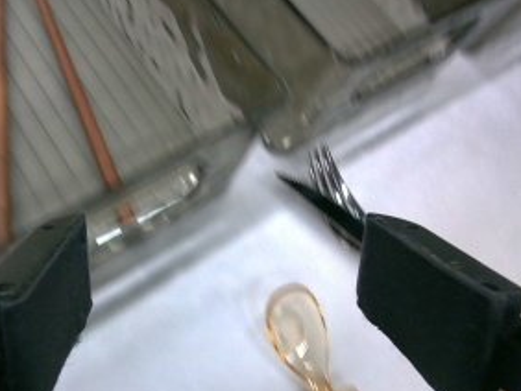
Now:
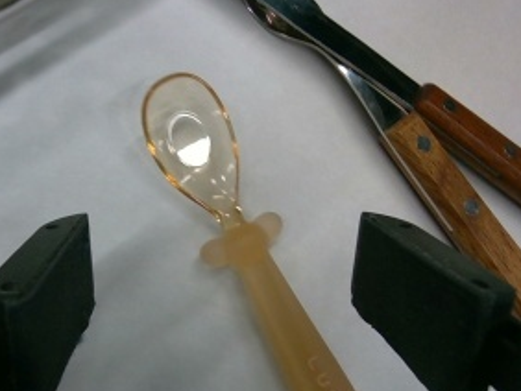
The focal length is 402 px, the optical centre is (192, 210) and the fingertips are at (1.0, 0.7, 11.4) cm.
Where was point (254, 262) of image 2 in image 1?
out of view
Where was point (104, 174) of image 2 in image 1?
[231, 345]
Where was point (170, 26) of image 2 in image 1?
[280, 240]
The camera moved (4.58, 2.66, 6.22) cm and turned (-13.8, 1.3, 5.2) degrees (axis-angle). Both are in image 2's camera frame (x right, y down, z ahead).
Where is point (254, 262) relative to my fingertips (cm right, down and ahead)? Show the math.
In image 1: out of view, so can't triangulate
Depth ≈ 12.5 cm
Right of the camera = (x - centre x) * depth / focal length = (254 - 192) * 12.5 / 402 = 1.9 cm
Down from the camera = (y - centre y) * depth / focal length = (262 - 210) * 12.5 / 402 = 1.6 cm
Offset = (right, down, depth) - fingertips = (1.9, 1.6, 12.5) - (1.0, 0.7, 11.4) = (0.9, 0.9, 1.1) cm
Between the fingers? maybe
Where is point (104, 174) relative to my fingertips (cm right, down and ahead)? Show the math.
In image 1: (231, 345)
Lens distortion: small
Without the rotation = (231, 345) rotated by (13.8, -1.3, -5.2) degrees = (227, 240)
Shift in x = 227 - 104 = 123 px
Pixels from centre = 227 - 192 = 35 px
Depth = (focal length * move right - pixels from centre * move ahead) / shift = (402 * 4.58 - 35 * 6.22) / 123 = (1841.16 - 217.7) / 123 = 1623.46 / 123 = 13.2 cm
Right of the camera = (x - centre x) * depth / focal length = (104 - 192) * 13.2 / 402 = -2.9 cm
Down from the camera = (y - centre y) * depth / focal length = (174 - 210) * 13.2 / 402 = -1.2 cm
Offset = (right, down, depth) - fingertips = (-2.9, -1.2, 13.2) - (1.0, 0.7, 11.4) = (-3.9, -1.9, 1.8) cm
Between the fingers? no
